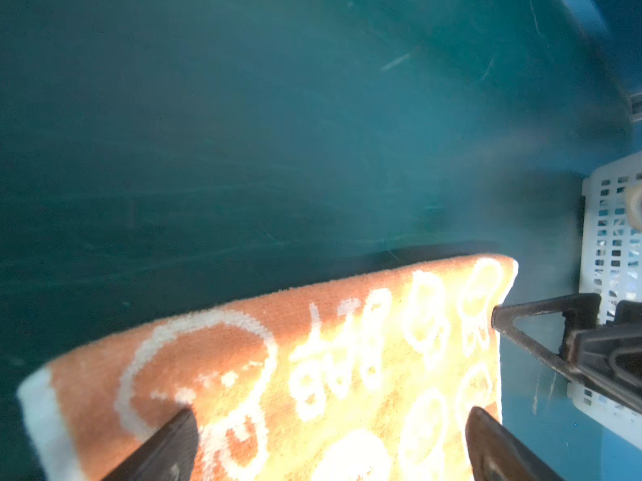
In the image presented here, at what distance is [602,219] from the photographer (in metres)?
0.277

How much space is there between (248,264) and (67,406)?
2.47 inches

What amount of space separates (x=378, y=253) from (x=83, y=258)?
4.54 inches

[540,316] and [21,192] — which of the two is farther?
[540,316]

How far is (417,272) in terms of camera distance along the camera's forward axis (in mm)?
144

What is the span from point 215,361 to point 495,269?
17.7cm

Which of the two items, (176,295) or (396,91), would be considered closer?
(176,295)

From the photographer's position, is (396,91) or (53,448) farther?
(396,91)

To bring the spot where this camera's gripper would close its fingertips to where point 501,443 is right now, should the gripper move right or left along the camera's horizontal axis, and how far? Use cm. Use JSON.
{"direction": "right", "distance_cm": 4.7}

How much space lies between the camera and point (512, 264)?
185 millimetres

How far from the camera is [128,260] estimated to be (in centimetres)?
8.6

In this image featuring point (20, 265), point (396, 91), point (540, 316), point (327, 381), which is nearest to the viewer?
point (20, 265)

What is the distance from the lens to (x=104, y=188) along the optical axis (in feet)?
0.271

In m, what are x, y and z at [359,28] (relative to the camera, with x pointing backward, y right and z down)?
(-0.128, 0.018, -0.091)

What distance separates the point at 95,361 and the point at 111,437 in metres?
0.023

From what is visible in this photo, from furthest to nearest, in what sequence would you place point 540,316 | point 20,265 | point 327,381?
point 540,316 → point 327,381 → point 20,265

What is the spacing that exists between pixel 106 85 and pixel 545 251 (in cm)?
33.3

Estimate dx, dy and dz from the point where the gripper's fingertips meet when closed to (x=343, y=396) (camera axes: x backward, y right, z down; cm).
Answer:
(-3.2, 0.8, 1.4)

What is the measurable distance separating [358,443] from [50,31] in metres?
0.179

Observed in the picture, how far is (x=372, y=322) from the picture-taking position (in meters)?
0.132

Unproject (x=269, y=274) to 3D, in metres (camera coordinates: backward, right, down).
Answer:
(-0.109, -0.021, 0.013)

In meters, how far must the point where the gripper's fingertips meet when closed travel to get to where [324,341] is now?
0.029

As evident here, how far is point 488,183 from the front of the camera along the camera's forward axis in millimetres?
193

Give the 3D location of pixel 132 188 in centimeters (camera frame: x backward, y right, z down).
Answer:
(-8.6, -5.8, -1.5)

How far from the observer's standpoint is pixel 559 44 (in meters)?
0.245

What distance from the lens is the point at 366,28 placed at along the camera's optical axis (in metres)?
0.131

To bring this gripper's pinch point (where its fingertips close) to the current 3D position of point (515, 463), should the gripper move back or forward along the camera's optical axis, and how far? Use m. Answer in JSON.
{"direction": "back", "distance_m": 0.028}
